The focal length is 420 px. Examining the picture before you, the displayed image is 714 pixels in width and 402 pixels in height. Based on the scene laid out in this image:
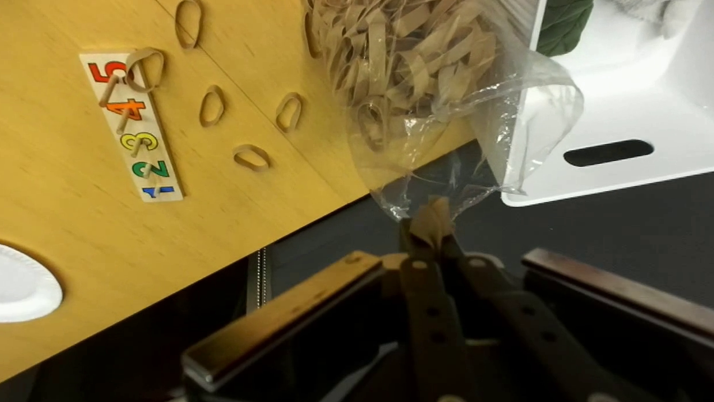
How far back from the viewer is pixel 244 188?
59.6 cm

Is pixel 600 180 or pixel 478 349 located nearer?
pixel 478 349

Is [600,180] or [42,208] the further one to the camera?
[42,208]

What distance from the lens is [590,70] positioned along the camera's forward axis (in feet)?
1.777

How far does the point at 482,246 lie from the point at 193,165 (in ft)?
1.317

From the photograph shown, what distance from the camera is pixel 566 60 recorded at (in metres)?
0.525

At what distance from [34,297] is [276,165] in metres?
0.489

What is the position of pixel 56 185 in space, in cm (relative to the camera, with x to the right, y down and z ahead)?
(-39.0, -2.0, 54.6)

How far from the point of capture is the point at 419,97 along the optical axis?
1.069ft

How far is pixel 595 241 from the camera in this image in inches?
21.23

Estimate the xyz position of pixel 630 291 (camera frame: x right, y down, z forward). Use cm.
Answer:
(6.9, 2.3, 10.8)

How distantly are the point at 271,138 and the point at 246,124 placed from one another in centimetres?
3.6

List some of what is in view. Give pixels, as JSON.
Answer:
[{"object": "band", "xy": [432, 222]}]

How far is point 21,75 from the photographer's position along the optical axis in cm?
43.8

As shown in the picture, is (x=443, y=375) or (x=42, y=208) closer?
(x=443, y=375)

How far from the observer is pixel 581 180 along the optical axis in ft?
1.596

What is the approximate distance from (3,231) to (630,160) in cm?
82.6

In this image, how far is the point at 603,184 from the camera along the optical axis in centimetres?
47.9
